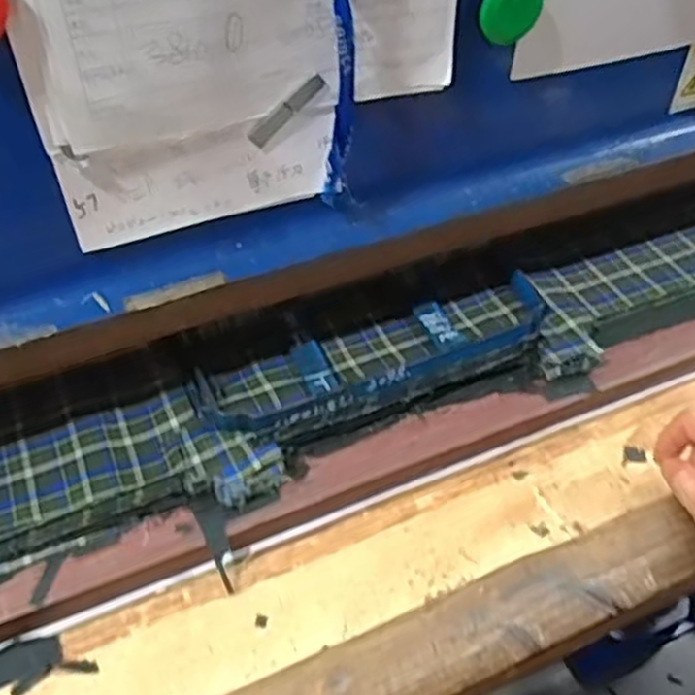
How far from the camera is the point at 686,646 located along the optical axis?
4.684ft

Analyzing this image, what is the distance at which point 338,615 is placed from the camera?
1.526 feet

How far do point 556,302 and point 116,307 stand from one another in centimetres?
32.3

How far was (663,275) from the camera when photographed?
0.619 meters

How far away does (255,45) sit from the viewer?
0.390 m

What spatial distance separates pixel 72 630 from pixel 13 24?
333 millimetres

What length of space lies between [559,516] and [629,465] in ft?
0.229

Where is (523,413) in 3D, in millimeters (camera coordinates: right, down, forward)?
(124, 47, 536)

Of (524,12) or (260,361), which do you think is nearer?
(524,12)

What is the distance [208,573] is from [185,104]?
0.281 m

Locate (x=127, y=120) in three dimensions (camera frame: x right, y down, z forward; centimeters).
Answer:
(-11.1, -11.5, 39.2)

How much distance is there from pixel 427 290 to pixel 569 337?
0.119m

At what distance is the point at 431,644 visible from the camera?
1.374 ft

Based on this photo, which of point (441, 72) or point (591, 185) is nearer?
point (441, 72)

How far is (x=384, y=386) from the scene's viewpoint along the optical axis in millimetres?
522

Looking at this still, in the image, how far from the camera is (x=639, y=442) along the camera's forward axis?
0.552 m

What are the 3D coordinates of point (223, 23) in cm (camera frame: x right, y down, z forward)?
(-6.0, -15.7, 37.6)

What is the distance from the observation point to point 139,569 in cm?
46.0

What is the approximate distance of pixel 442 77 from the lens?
44.3 centimetres

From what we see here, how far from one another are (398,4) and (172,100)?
0.423ft
